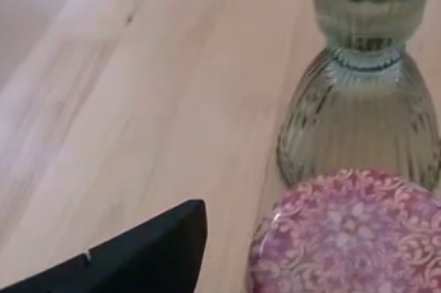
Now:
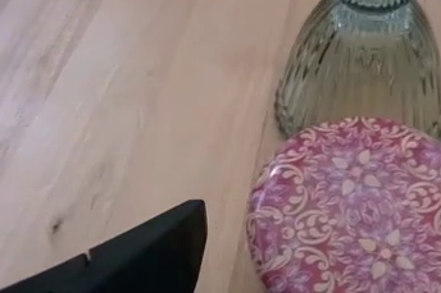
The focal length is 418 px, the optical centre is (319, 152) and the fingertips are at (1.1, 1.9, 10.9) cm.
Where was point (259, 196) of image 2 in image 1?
[258, 250]
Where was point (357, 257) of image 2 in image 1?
out of view
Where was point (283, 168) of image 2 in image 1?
[280, 222]
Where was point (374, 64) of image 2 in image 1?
[368, 115]
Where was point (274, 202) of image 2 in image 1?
[272, 256]
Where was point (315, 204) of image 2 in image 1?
[311, 257]
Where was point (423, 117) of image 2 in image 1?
[418, 162]
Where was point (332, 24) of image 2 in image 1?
[328, 79]
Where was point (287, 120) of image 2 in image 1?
[288, 166]
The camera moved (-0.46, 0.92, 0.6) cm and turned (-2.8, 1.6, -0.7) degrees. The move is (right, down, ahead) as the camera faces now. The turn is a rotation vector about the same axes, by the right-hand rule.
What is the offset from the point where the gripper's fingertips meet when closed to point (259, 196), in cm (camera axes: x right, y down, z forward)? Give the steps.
Match in image 1: (258, 250)
Lens distortion: small
With the camera's turn undone = (258, 250) rotated by (2.8, -1.6, 0.7) degrees = (246, 228)
Parallax in y = 228 - 196 = 32 px
Pixels from centre = 228 - 152 = 76 px
Depth = (focal length * move down - pixels from centre * move ahead) / parallax = (418 * 0.92 - 76 * 0.6) / 32 = (384.56 - 45.6) / 32 = 338.96 / 32 = 10.6 cm
Right of the camera = (x - centre x) * depth / focal length = (259 - 319) * 10.6 / 418 = -1.5 cm
Down from the camera = (y - centre y) * depth / focal length = (196 - 152) * 10.6 / 418 = 1.1 cm
From the fingertips = (right, down, depth) - fingertips = (-1.5, 1.1, 10.6) - (1.1, 1.9, 10.9) = (-2.6, -0.8, -0.3) cm
Is that point where the fingertips would close? maybe
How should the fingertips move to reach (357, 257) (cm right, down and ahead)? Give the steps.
Match in image 1: out of view, so can't triangulate
Depth ≈ 9.9 cm
Right of the camera = (x - centre x) * depth / focal length = (357 - 319) * 9.9 / 418 = 0.9 cm
Down from the camera = (y - centre y) * depth / focal length = (257 - 152) * 9.9 / 418 = 2.5 cm
From the fingertips = (right, down, depth) - fingertips = (0.9, 2.5, 9.9) - (1.1, 1.9, 10.9) = (-0.2, 0.6, -1.0) cm
Is that point where the fingertips would close? yes
